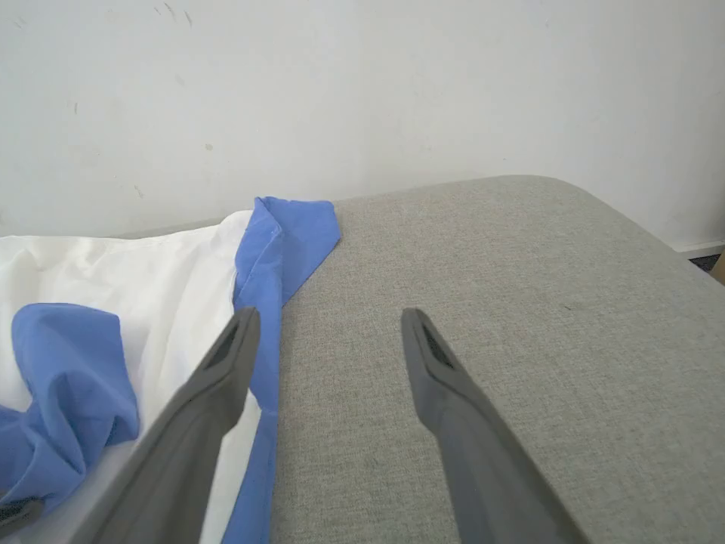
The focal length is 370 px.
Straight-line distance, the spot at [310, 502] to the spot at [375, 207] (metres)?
0.298
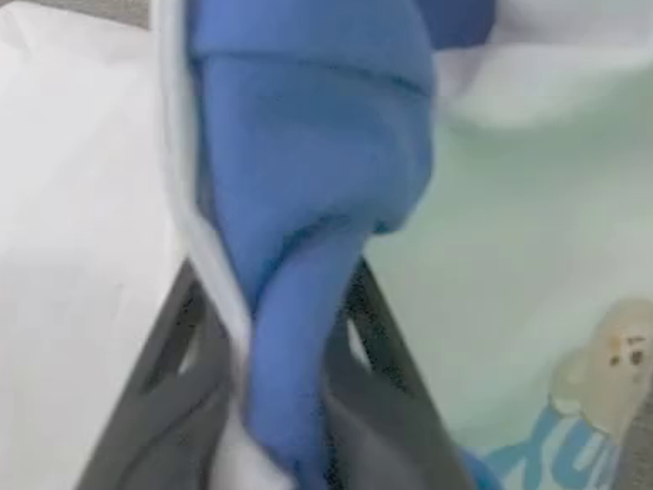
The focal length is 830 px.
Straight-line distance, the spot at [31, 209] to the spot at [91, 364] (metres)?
0.052
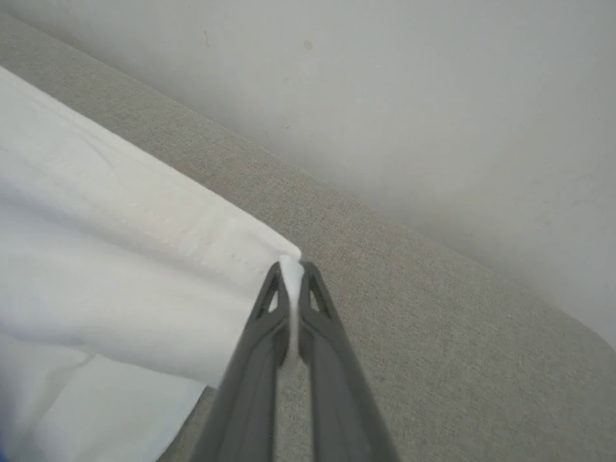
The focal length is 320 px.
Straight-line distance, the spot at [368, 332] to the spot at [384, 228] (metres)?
0.109
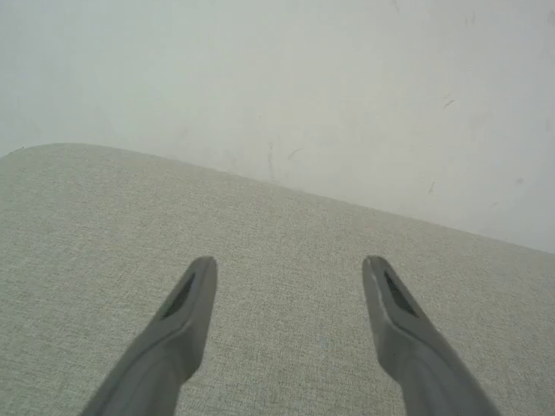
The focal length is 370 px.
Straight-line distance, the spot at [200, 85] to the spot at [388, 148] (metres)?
0.302
